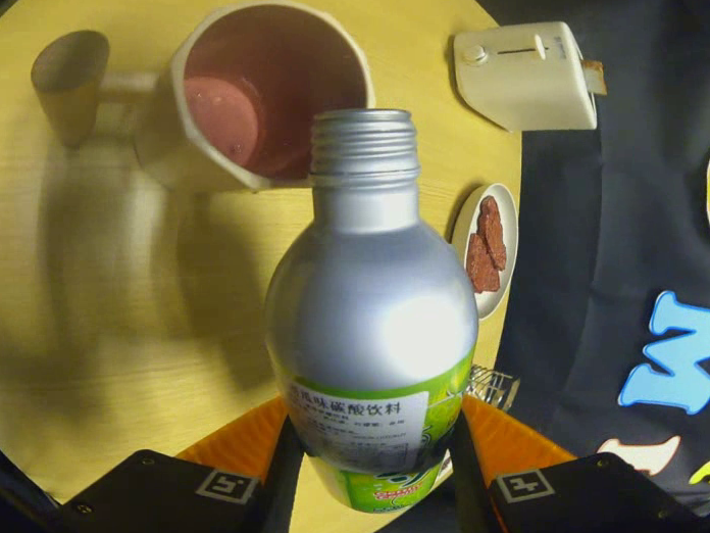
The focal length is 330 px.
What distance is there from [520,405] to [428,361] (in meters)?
0.805

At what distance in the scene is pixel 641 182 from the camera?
453mm

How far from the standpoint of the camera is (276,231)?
245mm

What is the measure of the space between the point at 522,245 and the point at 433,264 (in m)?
0.659

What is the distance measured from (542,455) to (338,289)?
9.0 centimetres

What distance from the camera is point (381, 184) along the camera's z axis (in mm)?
77

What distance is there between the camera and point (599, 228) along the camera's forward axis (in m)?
0.532

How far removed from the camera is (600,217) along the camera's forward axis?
1.730ft

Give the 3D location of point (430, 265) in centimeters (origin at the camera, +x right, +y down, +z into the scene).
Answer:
(1.9, 0.0, 8.3)

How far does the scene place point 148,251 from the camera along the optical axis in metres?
0.186

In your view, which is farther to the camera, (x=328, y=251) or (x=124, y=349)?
(x=124, y=349)

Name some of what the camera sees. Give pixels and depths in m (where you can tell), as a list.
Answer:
- cup [261,94]
- bottle [370,313]: 0.076 m
- counter [57,293]

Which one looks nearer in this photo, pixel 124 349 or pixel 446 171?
pixel 124 349

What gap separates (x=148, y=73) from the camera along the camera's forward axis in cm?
15.8

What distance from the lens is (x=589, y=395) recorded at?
564 millimetres

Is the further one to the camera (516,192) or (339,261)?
(516,192)

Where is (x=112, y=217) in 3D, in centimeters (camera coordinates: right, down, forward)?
(-15.3, -3.4, 16.7)

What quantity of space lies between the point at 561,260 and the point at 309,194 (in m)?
0.572
